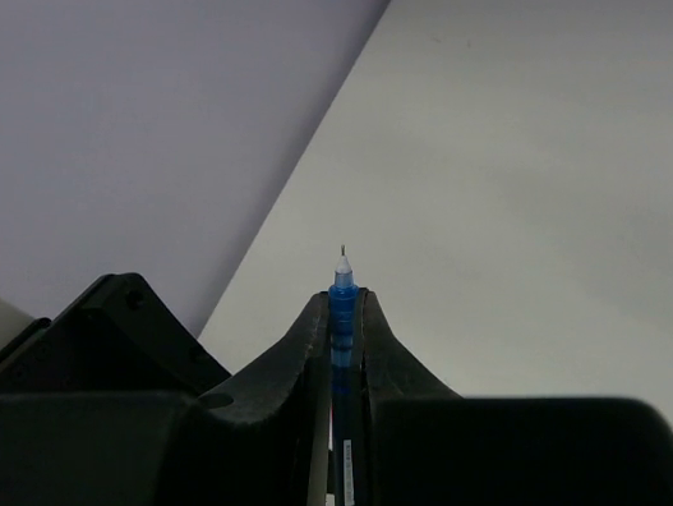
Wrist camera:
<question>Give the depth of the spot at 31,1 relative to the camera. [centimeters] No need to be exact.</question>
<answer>About 48 cm.</answer>
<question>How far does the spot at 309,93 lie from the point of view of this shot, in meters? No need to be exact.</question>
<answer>I'd estimate 0.69 m.</answer>
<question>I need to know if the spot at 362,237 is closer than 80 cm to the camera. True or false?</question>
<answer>true</answer>
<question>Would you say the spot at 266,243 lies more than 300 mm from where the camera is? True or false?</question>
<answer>true</answer>
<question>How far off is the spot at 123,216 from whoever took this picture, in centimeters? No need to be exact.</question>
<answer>The depth is 60 cm.</answer>
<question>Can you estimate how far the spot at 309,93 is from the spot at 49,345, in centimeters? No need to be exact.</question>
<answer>That's roughly 57 cm.</answer>
